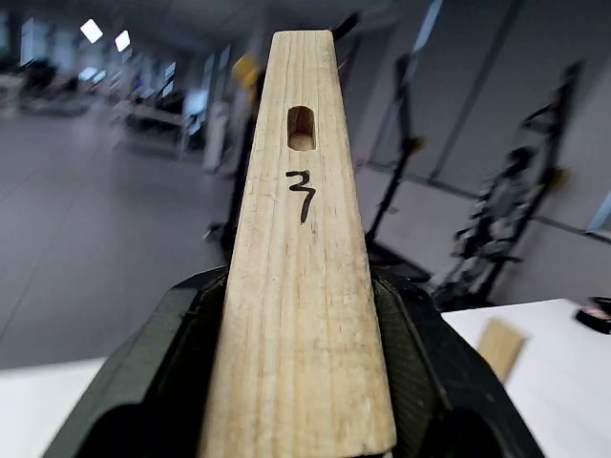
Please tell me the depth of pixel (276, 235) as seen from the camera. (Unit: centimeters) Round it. Estimated at 9 centimeters.
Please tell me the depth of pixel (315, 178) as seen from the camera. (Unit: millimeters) 98 millimeters or so.
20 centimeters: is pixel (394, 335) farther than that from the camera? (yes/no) No.
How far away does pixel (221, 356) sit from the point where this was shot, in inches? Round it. About 3 inches from the camera.
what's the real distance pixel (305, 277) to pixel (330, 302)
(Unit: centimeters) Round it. I get 1 centimeter.
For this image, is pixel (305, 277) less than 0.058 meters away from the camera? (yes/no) No.
